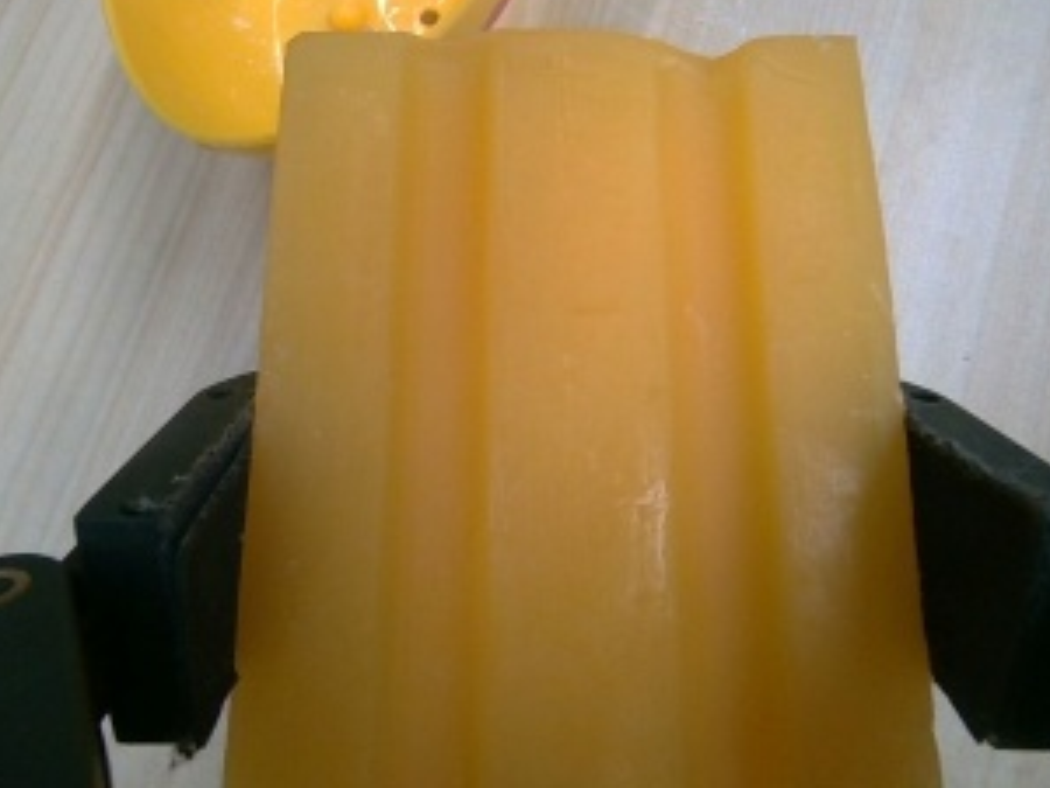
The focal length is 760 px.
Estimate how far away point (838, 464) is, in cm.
7.6
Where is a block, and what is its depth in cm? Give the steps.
Position in the image: (575, 436)
Endpoints: (257, 408), (901, 408)
Size in pixels = 901 - 257 = 644 px
Physical size ≈ 6.6 cm
Depth = focal length * physical size / size in pixels = 760 * 6.6 / 644 = 7.8 cm
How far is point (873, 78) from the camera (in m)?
0.183
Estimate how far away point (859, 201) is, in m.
0.081
